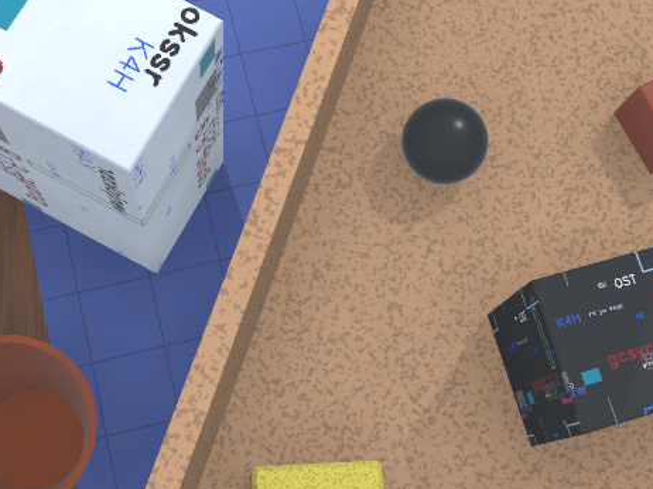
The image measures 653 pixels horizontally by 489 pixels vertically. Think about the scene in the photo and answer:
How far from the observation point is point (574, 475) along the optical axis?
519 mm

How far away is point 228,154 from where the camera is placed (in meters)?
0.544

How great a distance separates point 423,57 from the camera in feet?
1.854

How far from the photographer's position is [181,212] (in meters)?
0.505

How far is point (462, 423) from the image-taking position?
52.0 centimetres

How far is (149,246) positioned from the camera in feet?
1.551

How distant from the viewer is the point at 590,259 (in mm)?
546
